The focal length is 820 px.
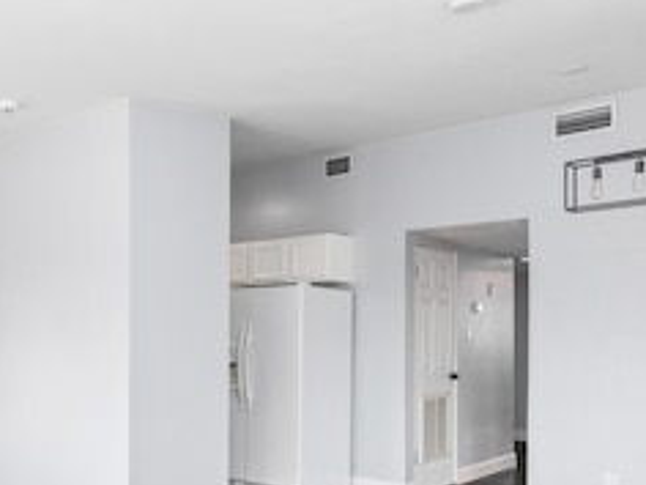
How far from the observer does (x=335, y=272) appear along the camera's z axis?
663cm

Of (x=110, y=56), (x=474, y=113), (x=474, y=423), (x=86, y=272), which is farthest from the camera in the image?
(x=474, y=423)

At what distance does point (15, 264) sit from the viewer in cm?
558

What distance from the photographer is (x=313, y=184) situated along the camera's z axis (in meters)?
7.12

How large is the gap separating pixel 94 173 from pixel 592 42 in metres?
2.84

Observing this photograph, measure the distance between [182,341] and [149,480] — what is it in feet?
2.95

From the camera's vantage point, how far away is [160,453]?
4845mm

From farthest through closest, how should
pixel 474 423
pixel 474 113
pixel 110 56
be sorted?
pixel 474 423, pixel 474 113, pixel 110 56

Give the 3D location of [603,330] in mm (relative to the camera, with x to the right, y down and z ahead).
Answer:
(1772, 603, 5612)

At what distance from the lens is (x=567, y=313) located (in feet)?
18.8

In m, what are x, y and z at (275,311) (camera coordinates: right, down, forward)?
(-0.39, 0.55, 6.35)

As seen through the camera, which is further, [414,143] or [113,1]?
[414,143]

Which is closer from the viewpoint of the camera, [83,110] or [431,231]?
[83,110]

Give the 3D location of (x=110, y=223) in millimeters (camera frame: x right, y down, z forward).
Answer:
(-1304, -111, 4921)

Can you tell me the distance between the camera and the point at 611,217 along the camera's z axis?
18.6ft

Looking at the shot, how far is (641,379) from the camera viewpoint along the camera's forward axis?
5428 mm

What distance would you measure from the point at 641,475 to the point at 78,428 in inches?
141

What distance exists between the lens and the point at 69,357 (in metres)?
5.09

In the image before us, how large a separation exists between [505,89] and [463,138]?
3.25 ft

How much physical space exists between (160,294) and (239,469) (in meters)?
2.17

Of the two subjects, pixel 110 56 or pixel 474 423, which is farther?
pixel 474 423

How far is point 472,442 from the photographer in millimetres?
7609

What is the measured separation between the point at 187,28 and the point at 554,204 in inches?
118
